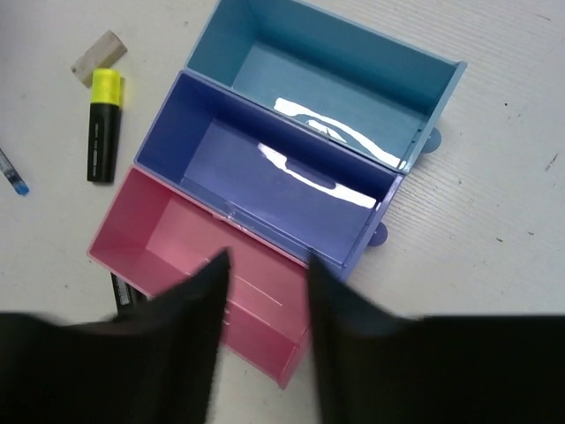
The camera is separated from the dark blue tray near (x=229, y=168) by 299 mm.
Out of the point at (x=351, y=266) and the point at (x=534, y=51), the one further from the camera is the point at (x=534, y=51).
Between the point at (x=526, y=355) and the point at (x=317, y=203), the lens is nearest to the point at (x=526, y=355).
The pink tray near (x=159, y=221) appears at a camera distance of 310 mm.
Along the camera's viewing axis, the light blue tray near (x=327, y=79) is 286 mm out.
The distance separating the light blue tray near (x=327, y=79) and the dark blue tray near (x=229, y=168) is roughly 110 mm.
